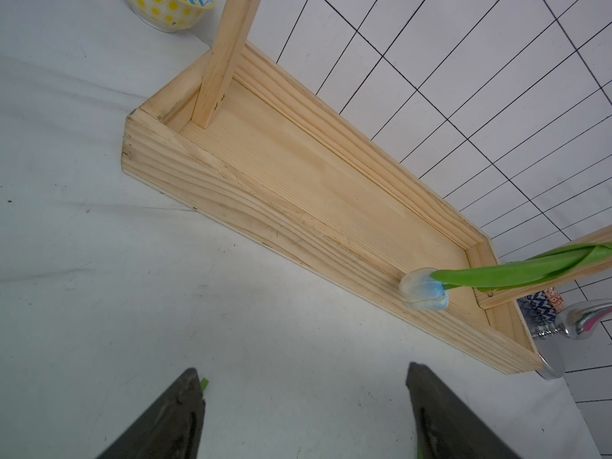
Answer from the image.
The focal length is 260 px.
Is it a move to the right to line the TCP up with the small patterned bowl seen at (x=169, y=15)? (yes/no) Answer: no
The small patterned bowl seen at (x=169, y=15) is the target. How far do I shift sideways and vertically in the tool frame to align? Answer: left: 14.8 cm, up: 16.1 cm
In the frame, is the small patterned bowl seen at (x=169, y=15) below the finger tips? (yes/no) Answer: no
